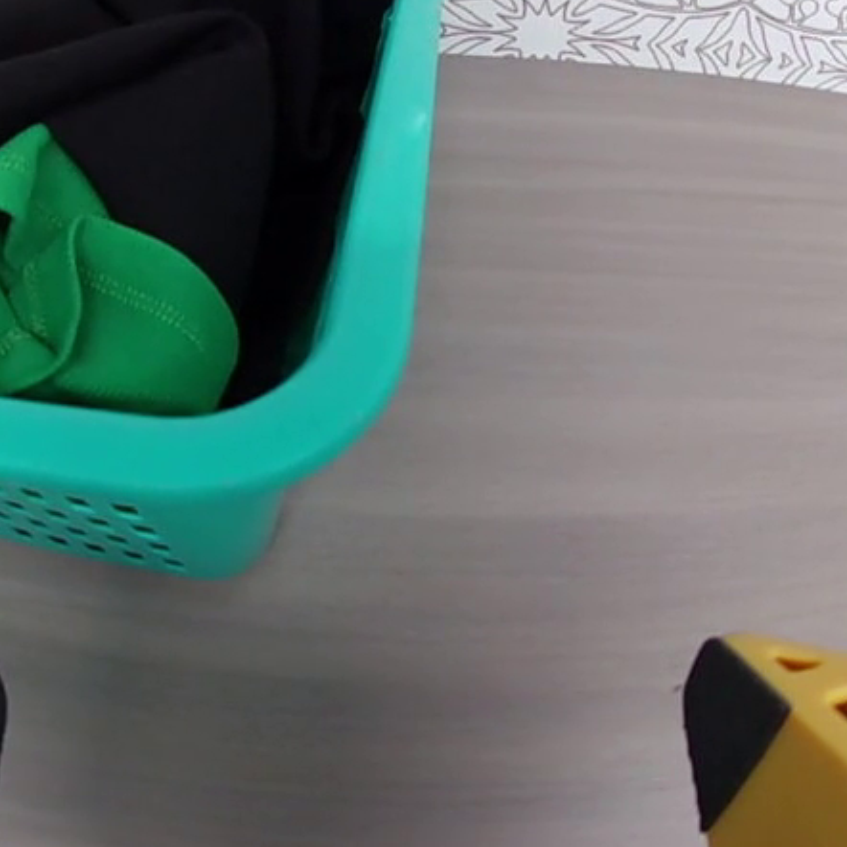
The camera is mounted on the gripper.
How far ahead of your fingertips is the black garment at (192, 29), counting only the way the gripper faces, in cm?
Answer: 16.8cm
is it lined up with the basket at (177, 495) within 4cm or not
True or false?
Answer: True
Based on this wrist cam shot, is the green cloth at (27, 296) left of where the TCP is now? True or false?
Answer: True
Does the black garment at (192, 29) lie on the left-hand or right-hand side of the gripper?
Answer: Left
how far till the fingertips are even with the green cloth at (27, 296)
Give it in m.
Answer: 0.102m
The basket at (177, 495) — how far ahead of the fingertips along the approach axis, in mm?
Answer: 33mm
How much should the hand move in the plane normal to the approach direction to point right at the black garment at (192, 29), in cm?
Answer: Left 3.6cm / up 5.9cm
